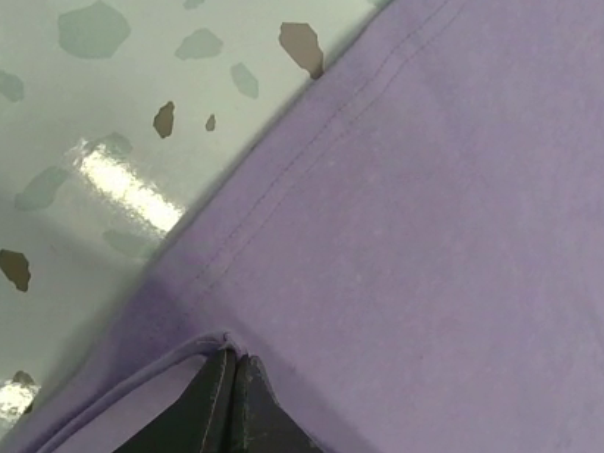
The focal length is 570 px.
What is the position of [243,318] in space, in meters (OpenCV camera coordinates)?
(-0.020, 0.031, 0.191)

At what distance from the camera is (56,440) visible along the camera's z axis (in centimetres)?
16.5

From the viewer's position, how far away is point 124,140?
0.536ft

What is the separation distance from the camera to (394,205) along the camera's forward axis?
21.3cm

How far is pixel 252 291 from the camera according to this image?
19.1 centimetres

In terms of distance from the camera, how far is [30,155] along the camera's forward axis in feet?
0.499

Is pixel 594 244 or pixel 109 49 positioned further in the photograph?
pixel 594 244

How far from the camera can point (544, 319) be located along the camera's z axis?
0.265 m

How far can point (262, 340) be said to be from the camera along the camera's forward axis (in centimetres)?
19.6

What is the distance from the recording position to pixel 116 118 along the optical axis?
0.530 ft

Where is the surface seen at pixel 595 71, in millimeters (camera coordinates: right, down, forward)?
(122, -64, 250)

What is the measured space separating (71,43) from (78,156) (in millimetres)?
30

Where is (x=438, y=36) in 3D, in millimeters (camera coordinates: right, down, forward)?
(48, -66, 209)

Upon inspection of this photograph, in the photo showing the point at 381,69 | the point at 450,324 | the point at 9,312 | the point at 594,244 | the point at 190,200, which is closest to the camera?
the point at 9,312

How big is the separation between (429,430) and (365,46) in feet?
0.519

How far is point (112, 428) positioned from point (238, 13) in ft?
0.439

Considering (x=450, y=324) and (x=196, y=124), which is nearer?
(x=196, y=124)

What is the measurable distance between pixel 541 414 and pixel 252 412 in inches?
8.93

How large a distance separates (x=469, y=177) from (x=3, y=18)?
0.167 metres

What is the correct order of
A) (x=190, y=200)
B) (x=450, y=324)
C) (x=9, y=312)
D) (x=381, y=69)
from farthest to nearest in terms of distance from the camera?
(x=450, y=324)
(x=381, y=69)
(x=190, y=200)
(x=9, y=312)

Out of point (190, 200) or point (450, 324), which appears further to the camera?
point (450, 324)

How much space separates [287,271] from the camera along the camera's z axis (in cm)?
19.6

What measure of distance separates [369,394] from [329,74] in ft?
0.399
